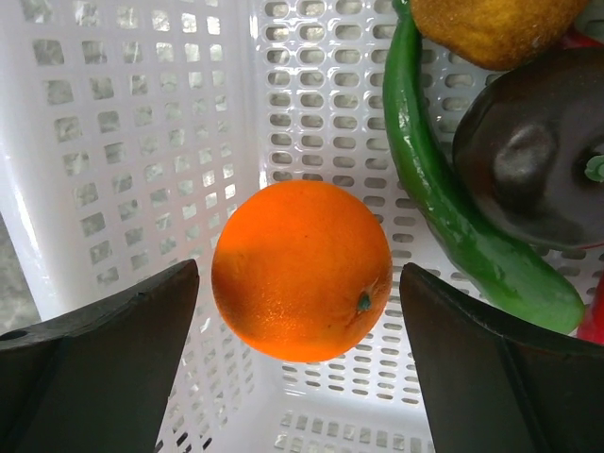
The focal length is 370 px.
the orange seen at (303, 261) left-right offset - right: 0.003 m
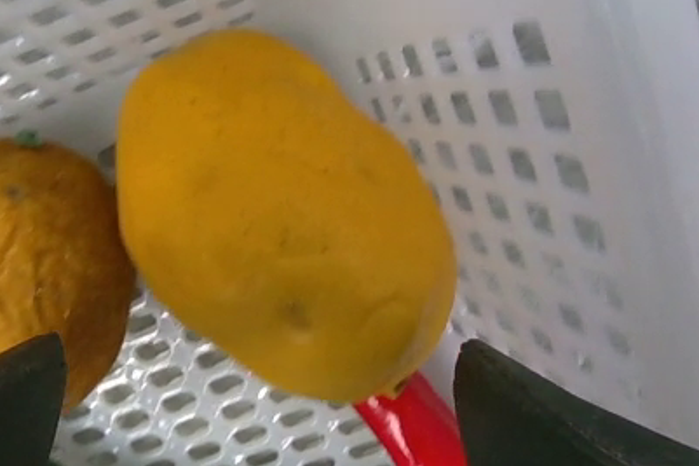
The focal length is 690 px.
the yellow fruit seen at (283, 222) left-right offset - right: 0.006 m
